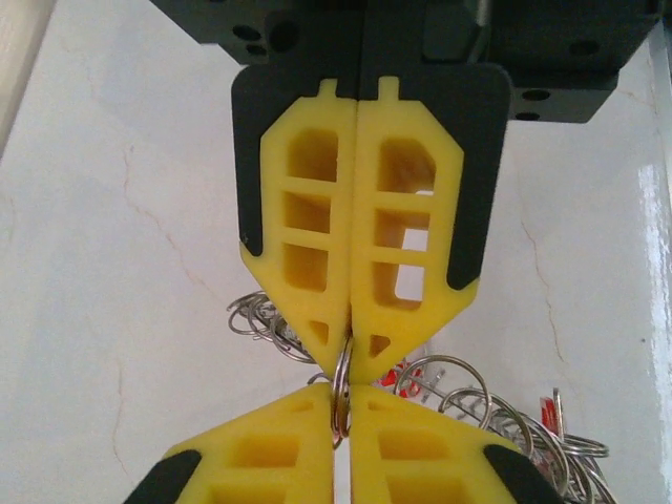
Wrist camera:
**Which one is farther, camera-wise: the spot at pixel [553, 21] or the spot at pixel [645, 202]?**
The spot at pixel [645, 202]

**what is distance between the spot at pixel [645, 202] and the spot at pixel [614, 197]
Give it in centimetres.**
Around 1.7 centimeters

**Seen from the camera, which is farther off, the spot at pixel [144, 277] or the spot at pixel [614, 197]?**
The spot at pixel [144, 277]

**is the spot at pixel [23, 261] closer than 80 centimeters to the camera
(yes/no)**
Yes

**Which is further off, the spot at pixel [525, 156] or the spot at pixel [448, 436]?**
The spot at pixel [525, 156]

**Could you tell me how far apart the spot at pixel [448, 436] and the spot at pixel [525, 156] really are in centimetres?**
Around 27.8 centimeters

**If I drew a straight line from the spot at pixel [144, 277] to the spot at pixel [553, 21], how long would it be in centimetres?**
Around 38.7 centimeters

